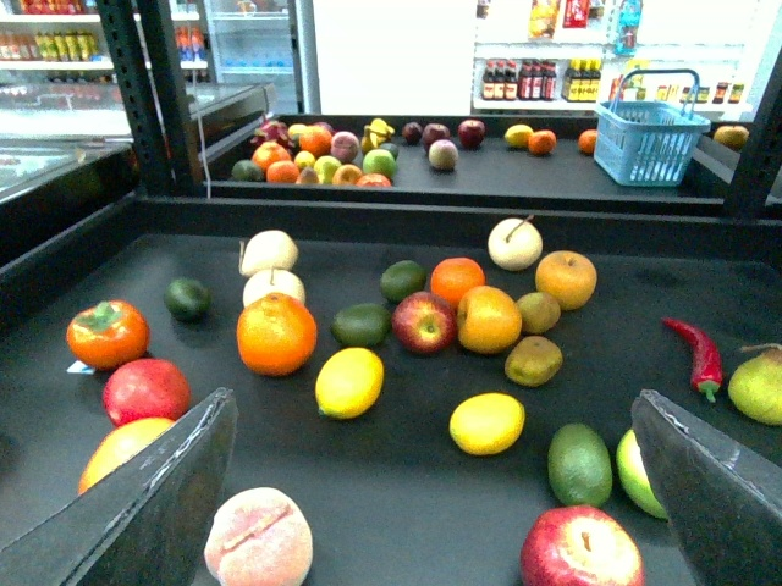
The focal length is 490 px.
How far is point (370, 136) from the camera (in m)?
1.765
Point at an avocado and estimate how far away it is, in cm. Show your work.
Pixel: (363, 322)
Edges: (331, 325), (390, 325)
Size in the image = 390 − 331 = 59 px
Physical size ≈ 8.3 cm
Depth = focal length × physical size / size in the image = 490 × 8.3 / 59 = 68.9 cm
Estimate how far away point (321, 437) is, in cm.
56.4
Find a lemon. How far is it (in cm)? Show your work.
Pixel: (351, 381)
Edges: (349, 348), (349, 419)
Size in the image = 419 − 348 = 71 px
Physical size ≈ 8.6 cm
Depth = focal length × physical size / size in the image = 490 × 8.6 / 71 = 59.4 cm
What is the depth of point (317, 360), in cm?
66.9
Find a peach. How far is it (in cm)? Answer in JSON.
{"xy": [257, 536], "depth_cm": 36.2}
